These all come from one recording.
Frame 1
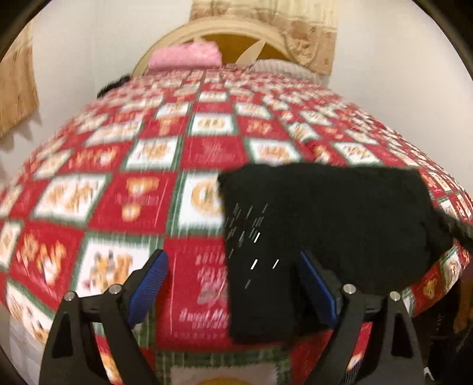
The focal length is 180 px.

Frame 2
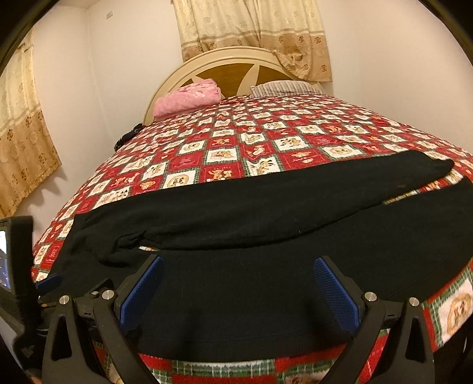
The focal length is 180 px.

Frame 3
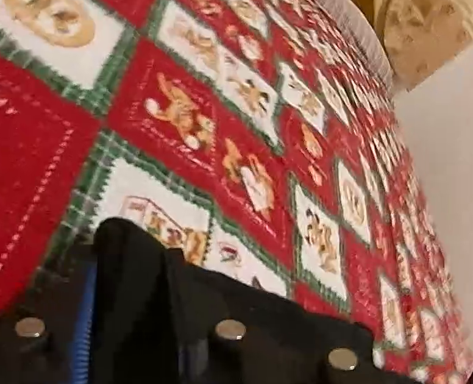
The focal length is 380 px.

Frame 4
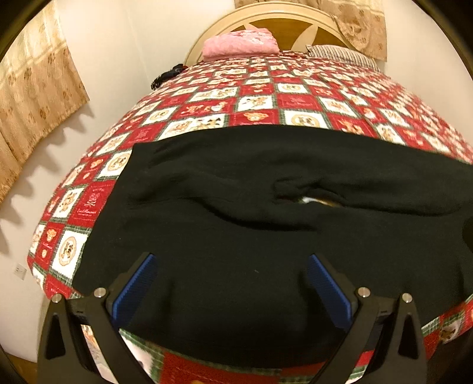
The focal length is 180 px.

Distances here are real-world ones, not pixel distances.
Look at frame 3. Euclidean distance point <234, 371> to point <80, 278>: 46 mm
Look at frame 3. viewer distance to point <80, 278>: 88 mm
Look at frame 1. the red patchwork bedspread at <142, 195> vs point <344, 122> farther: Point <344, 122>
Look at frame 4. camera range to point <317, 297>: 114 mm
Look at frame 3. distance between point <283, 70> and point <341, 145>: 116 mm
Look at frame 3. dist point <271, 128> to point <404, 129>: 2258 mm
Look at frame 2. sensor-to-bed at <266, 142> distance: 476 mm
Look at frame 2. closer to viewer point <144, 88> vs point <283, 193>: Point <283, 193>
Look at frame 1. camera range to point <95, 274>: 120 mm
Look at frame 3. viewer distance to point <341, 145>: 452 mm
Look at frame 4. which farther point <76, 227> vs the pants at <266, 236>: Point <76, 227>
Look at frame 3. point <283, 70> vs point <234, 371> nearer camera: Point <234, 371>
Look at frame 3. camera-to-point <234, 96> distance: 283 mm
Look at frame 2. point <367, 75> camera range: 1259 mm
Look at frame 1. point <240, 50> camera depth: 1258 mm
